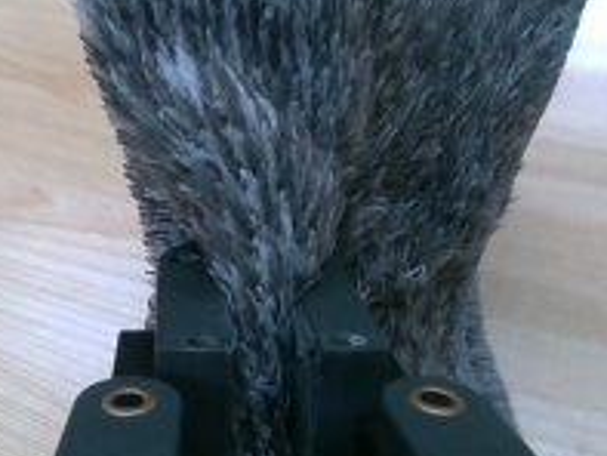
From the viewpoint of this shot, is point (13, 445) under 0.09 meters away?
no
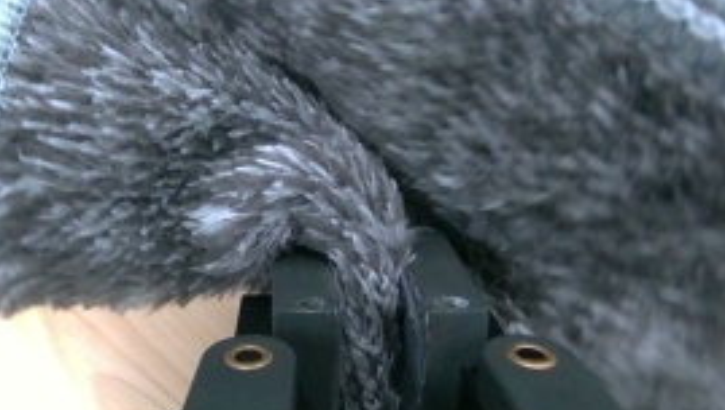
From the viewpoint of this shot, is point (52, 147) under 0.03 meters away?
no
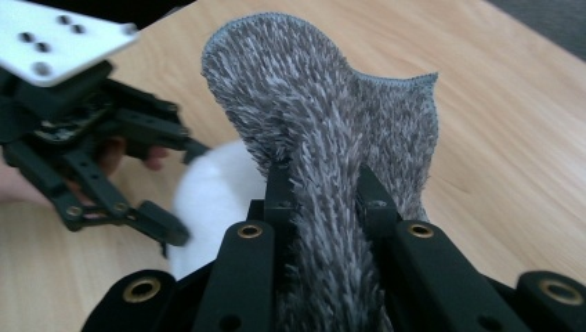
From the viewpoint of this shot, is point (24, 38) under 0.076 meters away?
no
